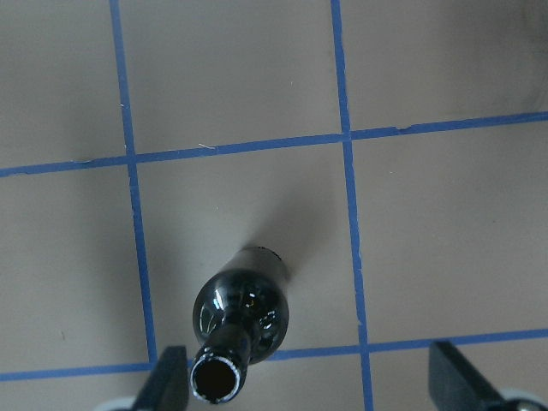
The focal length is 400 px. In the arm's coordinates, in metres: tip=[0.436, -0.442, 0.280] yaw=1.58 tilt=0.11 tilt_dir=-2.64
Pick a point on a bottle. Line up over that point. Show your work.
Bottle: at (241, 314)
Going straight down, the gripper lands at: (300, 257)
Offset right in the image ≈ -0.042 m
Offset up in the image ≈ -0.015 m
Image right, in the arm's axes = (cos(yaw), sin(yaw)) = (cos(1.58), sin(1.58)) = (-0.009, 1.000)
Image up, in the arm's axes = (-sin(yaw), cos(yaw)) = (-1.000, -0.009)
Move = offset right × image right + offset up × image up = -0.042 × (-0.009, 1.000) + (-0.015) × (-1.000, -0.009) = (0.015, -0.042) m
New position = tip + move = (0.436, -0.442) + (0.015, -0.042) = (0.451, -0.484) m
Distance to move = √(0.015² + (-0.042)²) = 0.045 m
Lined up to begin with (within 0.02 m)? 0.045 ≥ 0.02, so no
